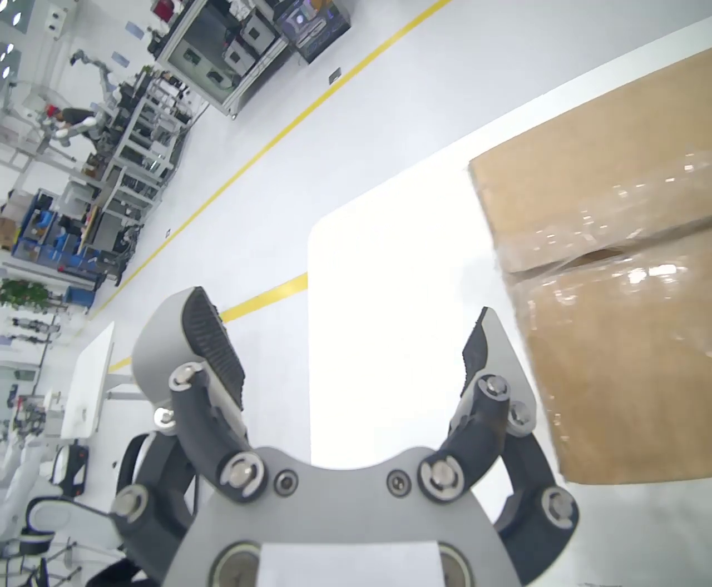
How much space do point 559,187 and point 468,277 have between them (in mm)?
194

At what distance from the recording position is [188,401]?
0.238 feet

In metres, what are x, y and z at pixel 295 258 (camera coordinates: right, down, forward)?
(-0.312, -0.226, 1.610)

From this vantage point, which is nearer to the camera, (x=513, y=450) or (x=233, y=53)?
(x=513, y=450)

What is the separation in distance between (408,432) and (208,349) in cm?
33.3

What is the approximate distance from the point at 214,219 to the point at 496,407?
2.853m

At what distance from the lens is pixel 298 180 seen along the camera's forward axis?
1821mm

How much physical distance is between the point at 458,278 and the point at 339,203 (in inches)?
49.58

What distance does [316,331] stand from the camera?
1.639 ft

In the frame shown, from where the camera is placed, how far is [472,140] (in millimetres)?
412

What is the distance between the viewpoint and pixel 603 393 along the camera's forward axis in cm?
13.5

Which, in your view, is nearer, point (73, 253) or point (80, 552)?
point (80, 552)

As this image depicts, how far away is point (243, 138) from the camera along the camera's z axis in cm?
266.0

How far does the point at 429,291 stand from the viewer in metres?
0.389

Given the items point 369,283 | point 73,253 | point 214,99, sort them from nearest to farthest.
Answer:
1. point 369,283
2. point 214,99
3. point 73,253

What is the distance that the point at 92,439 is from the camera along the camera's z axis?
2.957 metres

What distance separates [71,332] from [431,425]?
6.852 meters

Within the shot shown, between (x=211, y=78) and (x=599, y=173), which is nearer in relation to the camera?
(x=599, y=173)

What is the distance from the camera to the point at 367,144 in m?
1.508

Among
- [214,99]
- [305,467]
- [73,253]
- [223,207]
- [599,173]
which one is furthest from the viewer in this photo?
[73,253]

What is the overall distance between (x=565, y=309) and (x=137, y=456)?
2.123m

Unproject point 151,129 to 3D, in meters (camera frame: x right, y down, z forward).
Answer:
(-3.072, -2.611, 3.940)

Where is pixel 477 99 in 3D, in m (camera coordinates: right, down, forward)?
(0.589, -0.893, 1.155)
